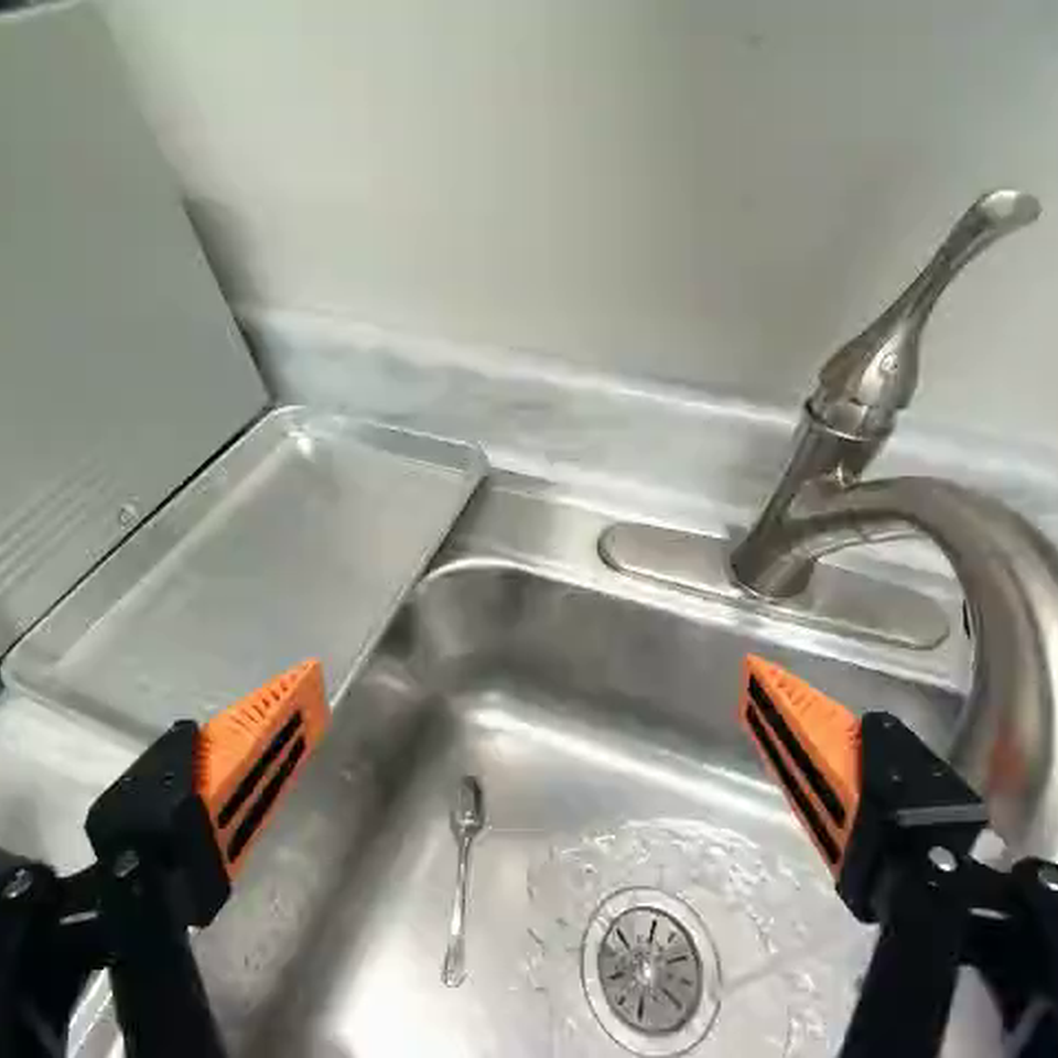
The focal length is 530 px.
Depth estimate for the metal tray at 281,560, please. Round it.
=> 0.43 m
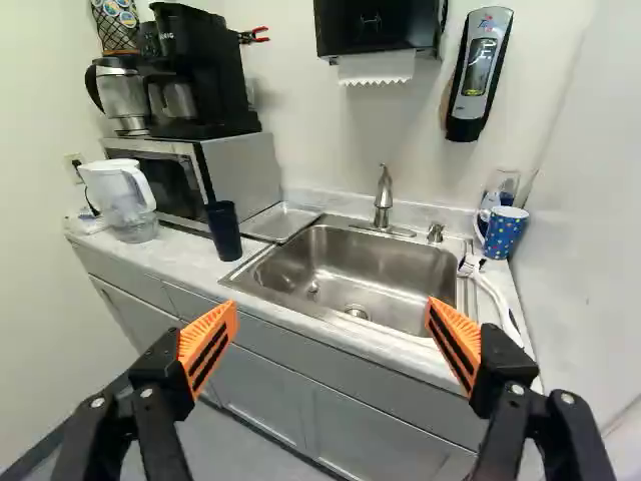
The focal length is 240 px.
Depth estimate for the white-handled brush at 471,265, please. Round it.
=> 0.61 m
